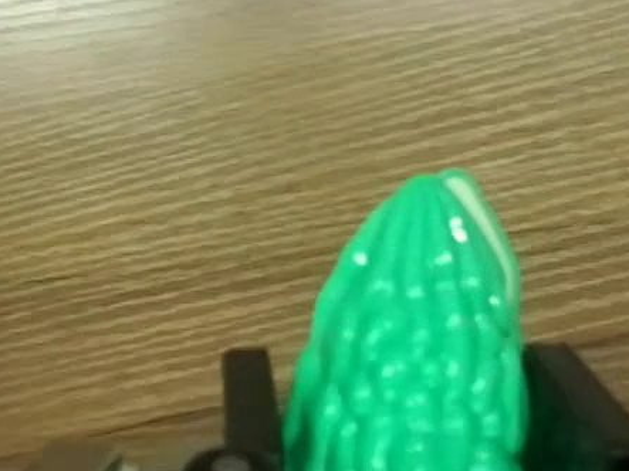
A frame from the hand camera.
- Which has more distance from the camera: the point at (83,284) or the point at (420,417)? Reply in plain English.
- The point at (83,284) lies farther out.
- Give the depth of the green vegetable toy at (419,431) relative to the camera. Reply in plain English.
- That's 155 mm.
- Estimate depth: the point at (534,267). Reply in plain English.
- Somewhere near 317 mm.
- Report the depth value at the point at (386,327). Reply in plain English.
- I'd say 160 mm.
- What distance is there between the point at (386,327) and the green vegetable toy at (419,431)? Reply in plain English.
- That's roughly 17 mm.
